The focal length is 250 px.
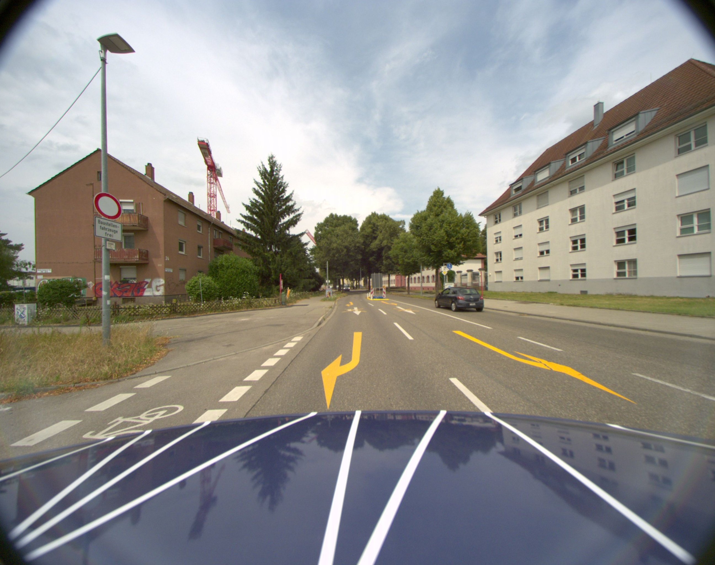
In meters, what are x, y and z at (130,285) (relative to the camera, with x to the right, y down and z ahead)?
(-18.96, 0.00, 20.88)

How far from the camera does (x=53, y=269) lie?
20.2 m

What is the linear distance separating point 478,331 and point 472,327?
1.09m

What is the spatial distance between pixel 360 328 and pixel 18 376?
7.86 meters

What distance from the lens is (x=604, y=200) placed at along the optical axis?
21369 millimetres

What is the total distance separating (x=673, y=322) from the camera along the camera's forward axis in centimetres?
963

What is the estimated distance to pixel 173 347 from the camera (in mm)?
6867

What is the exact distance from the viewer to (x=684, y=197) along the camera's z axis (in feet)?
54.3

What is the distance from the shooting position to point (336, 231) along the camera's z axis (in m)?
51.6

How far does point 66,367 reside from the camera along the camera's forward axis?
4.66 meters

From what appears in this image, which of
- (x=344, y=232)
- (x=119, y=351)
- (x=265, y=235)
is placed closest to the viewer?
(x=119, y=351)

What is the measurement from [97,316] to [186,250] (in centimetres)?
1442

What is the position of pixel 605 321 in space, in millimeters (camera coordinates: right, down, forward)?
(10268, 1496, 10472)

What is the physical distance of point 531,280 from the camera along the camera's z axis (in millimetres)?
29374

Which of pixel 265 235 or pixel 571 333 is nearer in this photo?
pixel 571 333

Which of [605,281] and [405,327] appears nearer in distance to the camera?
[405,327]

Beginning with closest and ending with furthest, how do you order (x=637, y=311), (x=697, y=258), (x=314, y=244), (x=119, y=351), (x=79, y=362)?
(x=79, y=362) → (x=119, y=351) → (x=637, y=311) → (x=697, y=258) → (x=314, y=244)

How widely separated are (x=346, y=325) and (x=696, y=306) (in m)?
18.1

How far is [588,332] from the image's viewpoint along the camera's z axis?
867 centimetres

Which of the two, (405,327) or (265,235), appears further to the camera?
(265,235)

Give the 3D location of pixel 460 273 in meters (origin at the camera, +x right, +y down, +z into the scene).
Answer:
(18.47, -2.15, 45.67)

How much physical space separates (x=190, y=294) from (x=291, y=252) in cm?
1325

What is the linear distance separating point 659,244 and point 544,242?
9.80 meters
